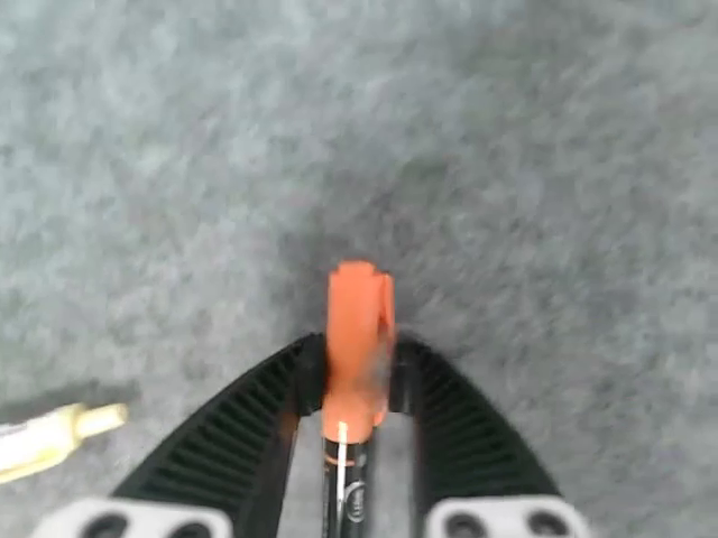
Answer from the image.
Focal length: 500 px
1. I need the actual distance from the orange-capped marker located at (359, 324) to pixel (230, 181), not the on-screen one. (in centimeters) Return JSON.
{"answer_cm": 4.4}
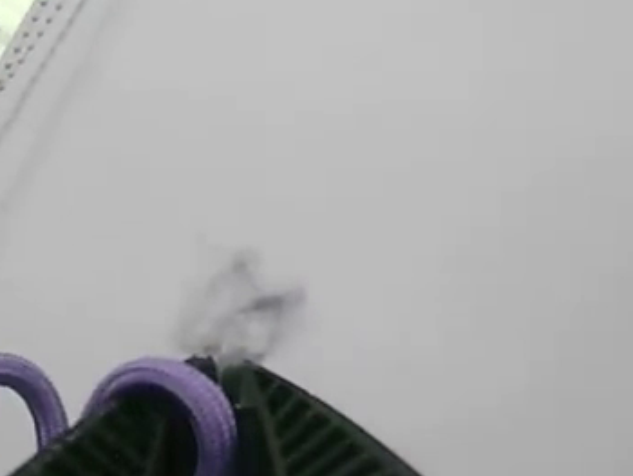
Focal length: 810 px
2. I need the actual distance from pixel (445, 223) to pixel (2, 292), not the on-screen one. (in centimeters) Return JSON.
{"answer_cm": 32.4}
